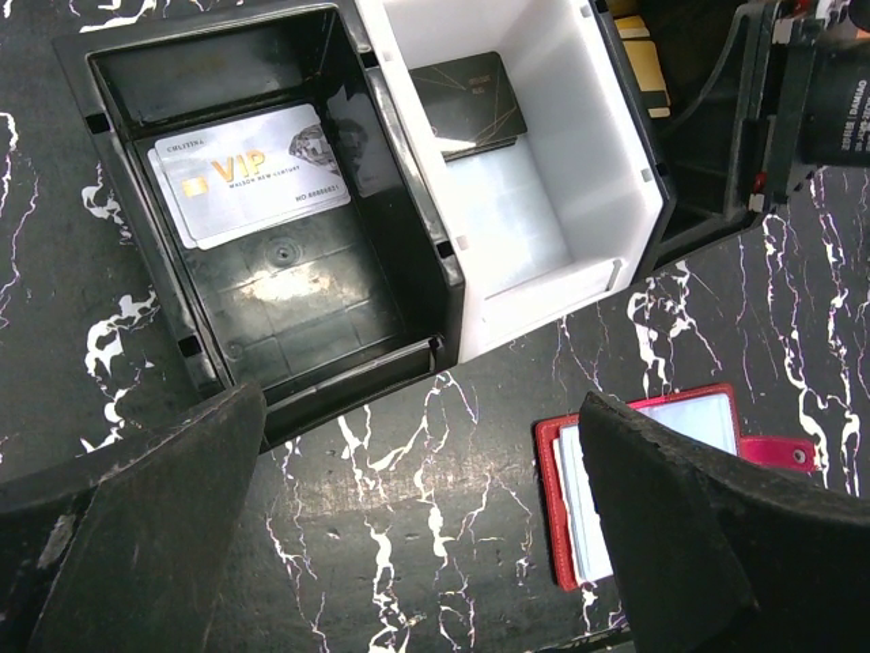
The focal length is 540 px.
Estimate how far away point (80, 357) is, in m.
0.257
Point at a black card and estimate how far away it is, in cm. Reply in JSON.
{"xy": [466, 94], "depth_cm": 32.2}
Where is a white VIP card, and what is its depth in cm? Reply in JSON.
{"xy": [254, 173], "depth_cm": 28.1}
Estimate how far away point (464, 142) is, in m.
0.320
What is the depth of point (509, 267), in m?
0.330
